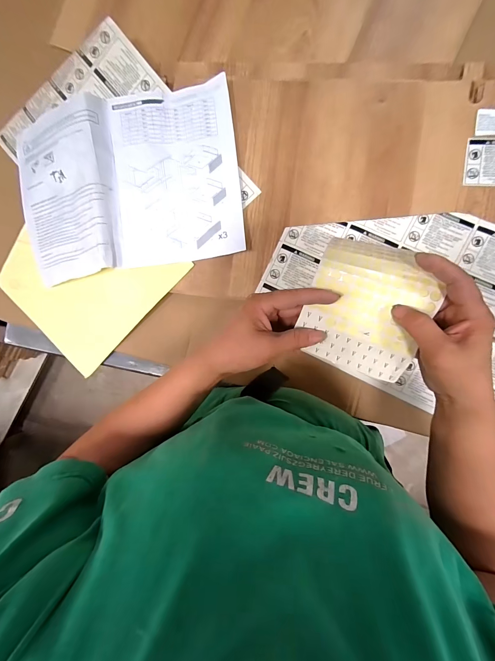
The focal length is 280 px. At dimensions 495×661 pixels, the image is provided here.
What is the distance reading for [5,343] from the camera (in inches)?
46.19

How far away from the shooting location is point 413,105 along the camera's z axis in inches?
16.50

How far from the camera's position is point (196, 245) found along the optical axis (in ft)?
1.53

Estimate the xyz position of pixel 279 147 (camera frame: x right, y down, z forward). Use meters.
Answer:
(0.051, -0.296, 0.448)

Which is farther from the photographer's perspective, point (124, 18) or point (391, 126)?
point (124, 18)

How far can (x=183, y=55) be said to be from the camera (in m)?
0.48

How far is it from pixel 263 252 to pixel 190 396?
10.64 inches

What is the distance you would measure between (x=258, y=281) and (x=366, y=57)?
0.39 meters

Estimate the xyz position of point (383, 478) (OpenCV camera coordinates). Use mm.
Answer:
(108, 117, 221)

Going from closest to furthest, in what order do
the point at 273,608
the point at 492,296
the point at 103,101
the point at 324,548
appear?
1. the point at 273,608
2. the point at 324,548
3. the point at 492,296
4. the point at 103,101

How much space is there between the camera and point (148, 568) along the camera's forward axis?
0.501 feet

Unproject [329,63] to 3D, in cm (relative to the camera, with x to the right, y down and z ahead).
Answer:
(13.4, -43.1, 44.9)

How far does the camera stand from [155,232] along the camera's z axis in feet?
1.53

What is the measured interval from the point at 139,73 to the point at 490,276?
645 mm

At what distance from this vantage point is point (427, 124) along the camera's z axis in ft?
1.38

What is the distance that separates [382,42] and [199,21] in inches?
12.07

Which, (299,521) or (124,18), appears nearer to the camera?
(299,521)

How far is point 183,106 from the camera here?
0.46 m

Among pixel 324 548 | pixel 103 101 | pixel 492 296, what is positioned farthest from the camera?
pixel 103 101

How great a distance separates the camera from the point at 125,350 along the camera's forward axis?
49.5 centimetres

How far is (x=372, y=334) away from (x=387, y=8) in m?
0.53

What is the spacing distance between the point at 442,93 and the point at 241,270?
398 mm

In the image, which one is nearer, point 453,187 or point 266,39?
point 453,187
